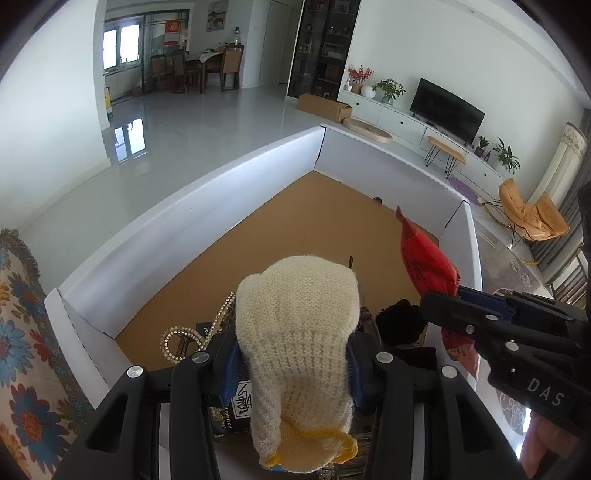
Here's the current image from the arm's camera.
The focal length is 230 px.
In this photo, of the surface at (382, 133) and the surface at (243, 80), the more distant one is the surface at (243, 80).
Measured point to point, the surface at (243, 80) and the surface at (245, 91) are 0.37 m apart.
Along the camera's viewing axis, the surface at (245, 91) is 2.99 m out.
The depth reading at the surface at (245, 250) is 0.29 m.
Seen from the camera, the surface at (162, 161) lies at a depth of 1.37 m.
